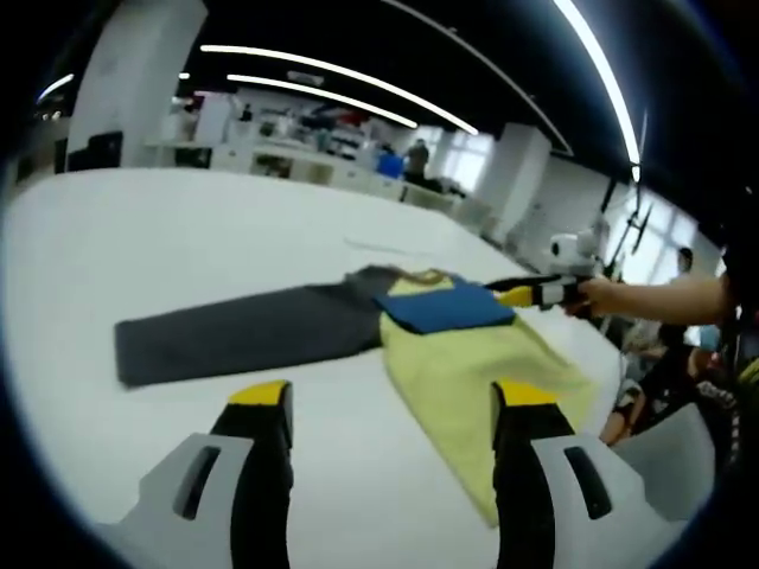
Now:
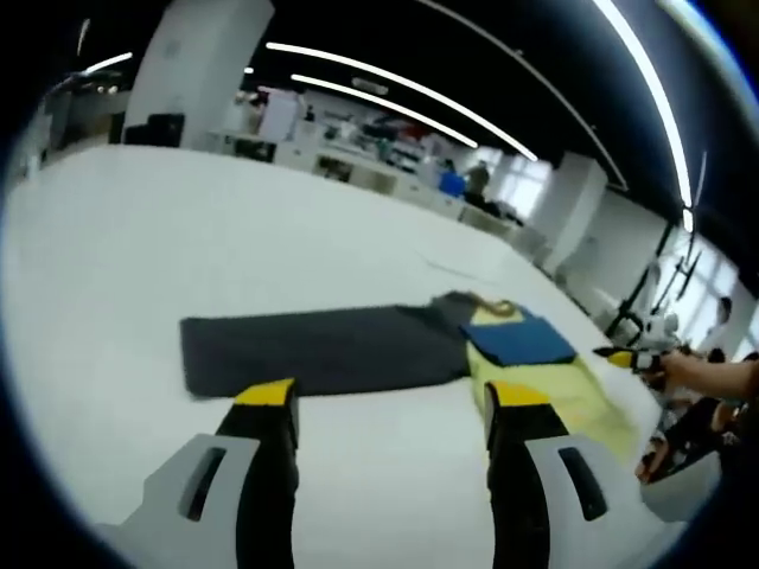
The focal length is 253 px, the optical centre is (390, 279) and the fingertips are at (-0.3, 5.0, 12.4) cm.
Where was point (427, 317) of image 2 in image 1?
[335, 292]
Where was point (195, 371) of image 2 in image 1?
[126, 365]
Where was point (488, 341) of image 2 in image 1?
[405, 311]
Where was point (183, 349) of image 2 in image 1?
[116, 348]
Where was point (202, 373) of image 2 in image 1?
[132, 366]
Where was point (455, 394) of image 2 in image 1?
[367, 364]
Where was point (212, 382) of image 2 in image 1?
[141, 373]
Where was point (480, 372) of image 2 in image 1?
[392, 341]
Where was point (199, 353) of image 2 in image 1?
[130, 349]
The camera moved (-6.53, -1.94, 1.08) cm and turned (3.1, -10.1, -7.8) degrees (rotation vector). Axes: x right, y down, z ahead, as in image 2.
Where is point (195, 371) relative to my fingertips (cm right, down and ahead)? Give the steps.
In image 1: (126, 365)
Lens distortion: too large to triangulate
Depth by eye ≈ 15.0 cm
Right of the camera ≈ -15.9 cm
Down from the camera ≈ 7.6 cm
From the fingertips = (right, down, depth) − fingertips = (-15.9, 7.6, 15.0) − (-0.3, 5.0, 12.4) = (-15.6, 2.6, 2.6) cm
If I closed now, would that point be between the fingertips? no
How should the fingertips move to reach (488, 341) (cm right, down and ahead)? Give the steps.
In image 1: (405, 311)
Lens distortion: too large to triangulate
Depth by eye ≈ 34.5 cm
Right of the camera ≈ 14.4 cm
Down from the camera ≈ 9.3 cm
From the fingertips = (right, down, depth) − fingertips = (14.4, 9.3, 34.5) − (-0.3, 5.0, 12.4) = (14.7, 4.3, 22.1) cm
If I closed now, would that point be between the fingertips? no
